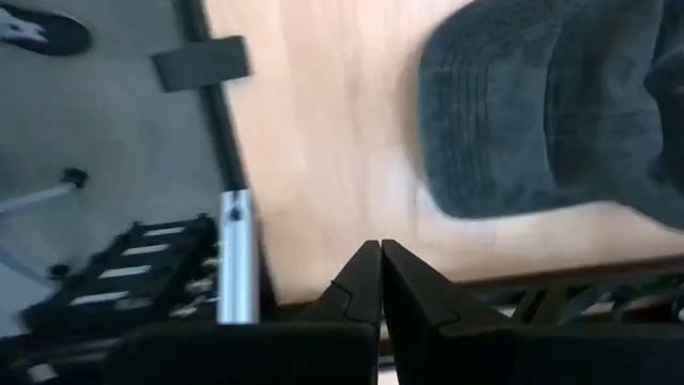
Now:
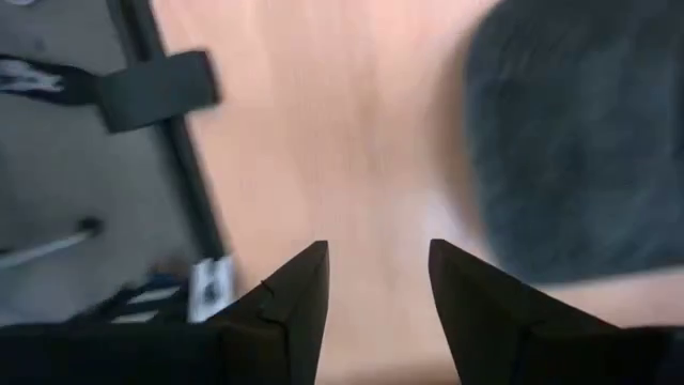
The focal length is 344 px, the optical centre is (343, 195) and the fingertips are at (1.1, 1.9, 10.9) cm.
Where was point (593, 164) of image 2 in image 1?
[494, 133]
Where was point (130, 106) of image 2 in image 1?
[183, 74]
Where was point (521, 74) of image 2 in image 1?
[454, 68]
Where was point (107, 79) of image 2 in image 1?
[165, 54]
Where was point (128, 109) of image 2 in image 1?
[181, 76]
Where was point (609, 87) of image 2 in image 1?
[506, 83]
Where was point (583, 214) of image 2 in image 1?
[487, 165]
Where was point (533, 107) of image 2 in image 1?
[459, 92]
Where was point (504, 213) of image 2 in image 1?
[438, 162]
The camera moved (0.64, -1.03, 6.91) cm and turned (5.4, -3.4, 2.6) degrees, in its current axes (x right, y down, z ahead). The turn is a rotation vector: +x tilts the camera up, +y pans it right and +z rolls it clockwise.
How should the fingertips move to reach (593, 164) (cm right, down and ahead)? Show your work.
In image 1: (494, 133)
Lens distortion: small
Without the rotation = (494, 133) rotated by (-5.4, 3.4, -2.6) degrees = (514, 157)
Disparity in x = 514 - 593 = -79 px
Pixels from centre = 514 - 343 = 171 px
Depth = (focal length * move right - pixels from centre * move ahead) / disparity = (344 * 0.64 - 171 * 6.91) / (-79) = (220.16 - 1181.61) / (-79) = -961.45 / (-79) = 12.2 cm
Right of the camera = (x - centre x) * depth / focal length = (593 - 343) * 12.2 / 344 = 8.9 cm
Down from the camera = (y - centre y) * depth / focal length = (164 - 195) * 12.2 / 344 = -1.1 cm
From the fingertips = (right, down, depth) - fingertips = (8.9, -1.1, 12.2) - (1.1, 1.9, 10.9) = (7.8, -3.0, 1.3) cm
Would closing now pinch that exact spot? no
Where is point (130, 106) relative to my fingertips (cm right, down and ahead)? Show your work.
In image 1: (183, 74)
Lens distortion: small
Without the rotation = (183, 74) rotated by (-5.4, 3.4, -2.6) degrees = (207, 118)
Disparity in x = 207 - 130 = 77 px
Pixels from centre = 207 - 343 = -136 px
Depth = (focal length * move right - pixels from centre * move ahead) / disparity = (344 * 0.64 - (-136) * 6.91) / 77 = (220.16 - (-939.76)) / 77 = 1159.92 / 77 = 15.1 cm
Right of the camera = (x - centre x) * depth / focal length = (130 - 343) * 15.1 / 344 = -9.3 cm
Down from the camera = (y - centre y) * depth / focal length = (106 - 195) * 15.1 / 344 = -3.9 cm
From the fingertips = (right, down, depth) - fingertips = (-9.3, -3.9, 15.1) - (1.1, 1.9, 10.9) = (-10.4, -5.8, 4.2) cm
Would closing now pinch that exact spot? no
